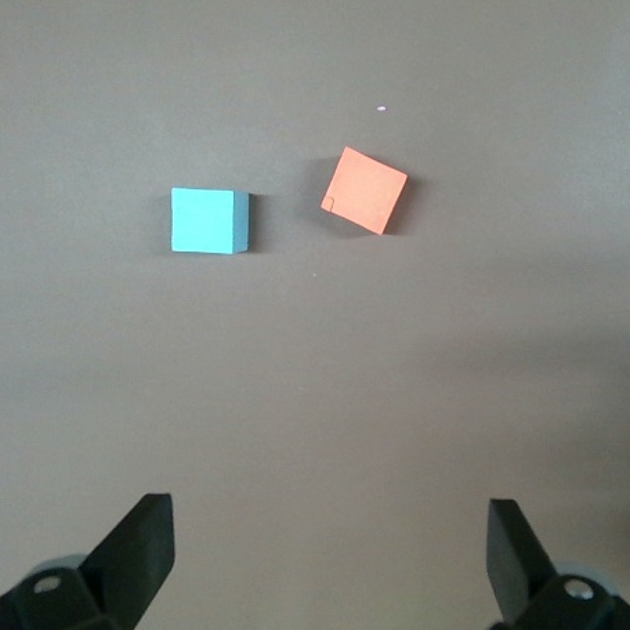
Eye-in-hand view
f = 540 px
Quick one: tapping the orange block at pixel 365,187 to move it farther from the blue block at pixel 212,217. left or right side, as seen in the image? Return JSON. Answer: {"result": "left"}
Suppose a bug flipped the camera feed horizontally. Would the orange block at pixel 365,187 then show up to the right or left of the blue block at pixel 212,217? Return JSON. Answer: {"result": "left"}
